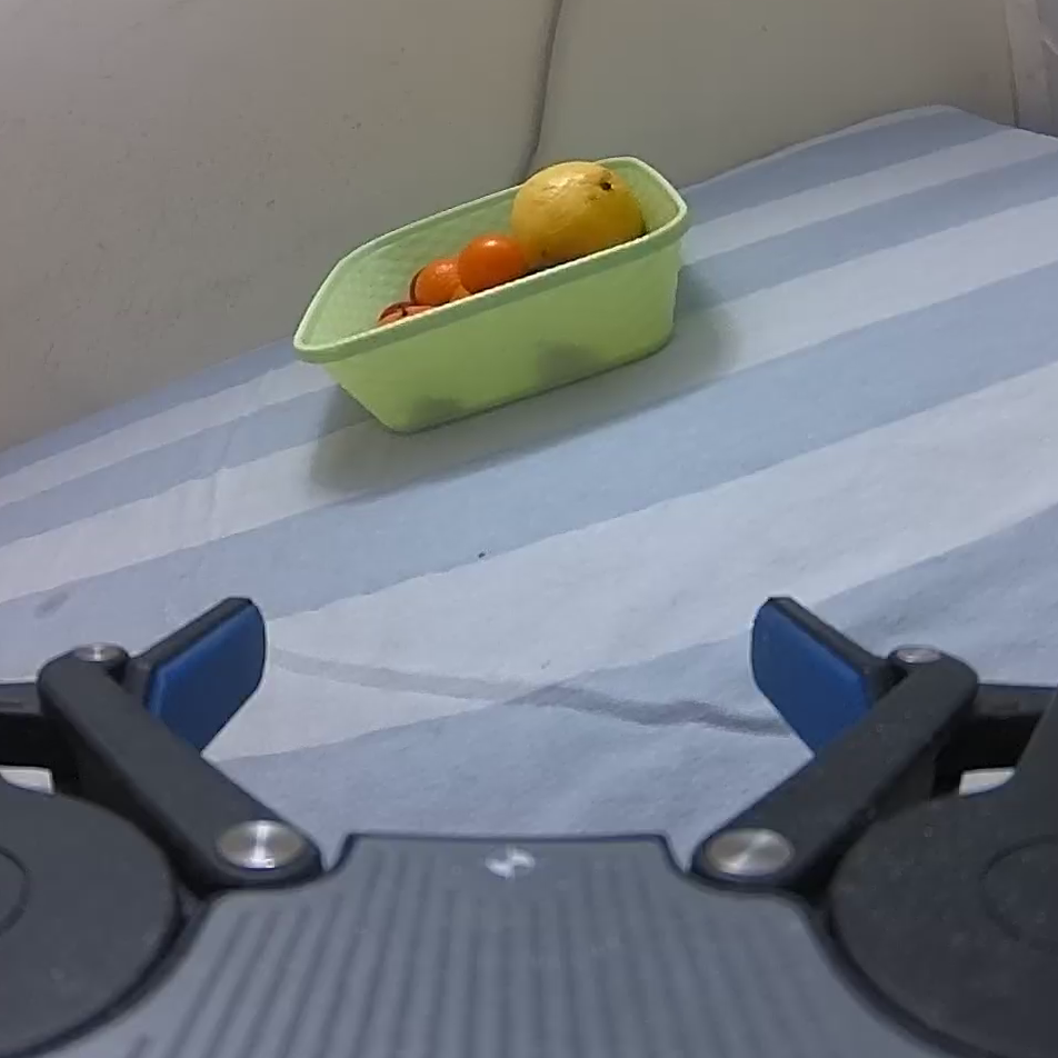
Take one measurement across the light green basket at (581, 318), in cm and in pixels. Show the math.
Real span ≈ 15.5 cm
Edge pixels: (307, 360), (680, 239)
Span in the image = √((680 - 307)² + (360 - 239)²) = 392 px
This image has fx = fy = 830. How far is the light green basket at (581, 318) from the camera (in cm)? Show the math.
Depth = focal length × real span / span in the image = 830 × 15.5 / 392 = 32.8 cm
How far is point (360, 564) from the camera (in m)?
0.291
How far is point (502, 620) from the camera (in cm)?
24.3
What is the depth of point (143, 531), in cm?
37.3
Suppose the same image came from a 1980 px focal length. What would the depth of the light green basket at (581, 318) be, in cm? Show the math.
Depth = focal length × real span / span in the image = 1980 × 15.5 / 392 = 78.3 cm
